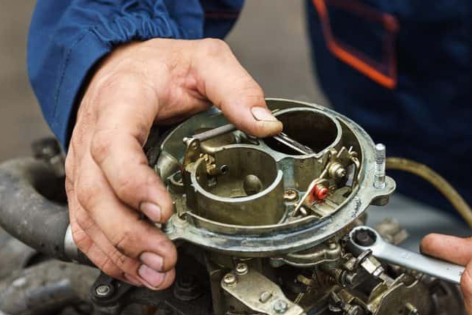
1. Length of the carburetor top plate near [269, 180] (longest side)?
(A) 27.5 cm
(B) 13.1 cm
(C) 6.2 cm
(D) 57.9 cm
B
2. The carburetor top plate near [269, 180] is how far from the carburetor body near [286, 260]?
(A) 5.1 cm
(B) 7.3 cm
A
